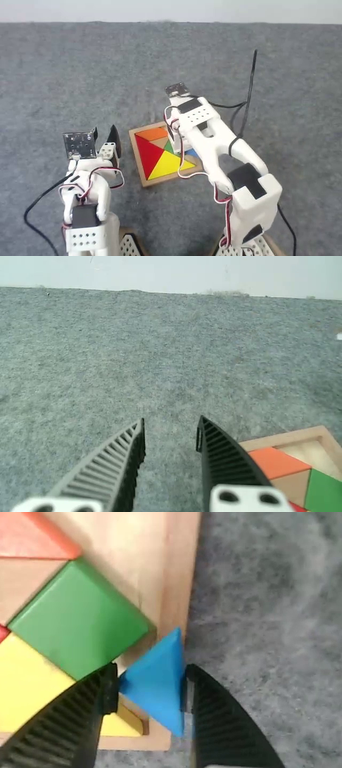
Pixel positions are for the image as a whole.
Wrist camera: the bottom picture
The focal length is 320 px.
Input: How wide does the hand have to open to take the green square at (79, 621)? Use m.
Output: Approx. 0.036m.
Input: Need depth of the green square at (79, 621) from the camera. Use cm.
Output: Approx. 11.1cm.
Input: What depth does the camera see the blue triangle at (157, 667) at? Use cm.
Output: Approx. 11.1cm.
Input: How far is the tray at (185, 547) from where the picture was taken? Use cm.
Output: Approx. 10.1cm.
